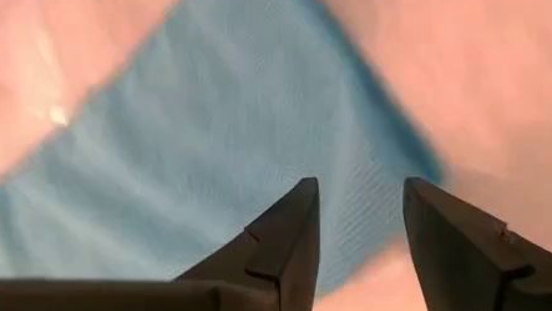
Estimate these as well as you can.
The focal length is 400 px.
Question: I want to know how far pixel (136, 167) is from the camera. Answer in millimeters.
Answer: 229 mm

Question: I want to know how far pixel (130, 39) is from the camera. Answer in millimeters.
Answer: 237 mm

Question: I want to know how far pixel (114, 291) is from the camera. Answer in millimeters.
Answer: 37 mm

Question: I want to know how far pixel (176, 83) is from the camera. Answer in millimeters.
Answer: 217 mm

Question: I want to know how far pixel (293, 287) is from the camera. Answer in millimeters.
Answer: 67 mm

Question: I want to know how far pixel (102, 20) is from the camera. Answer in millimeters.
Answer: 251 mm

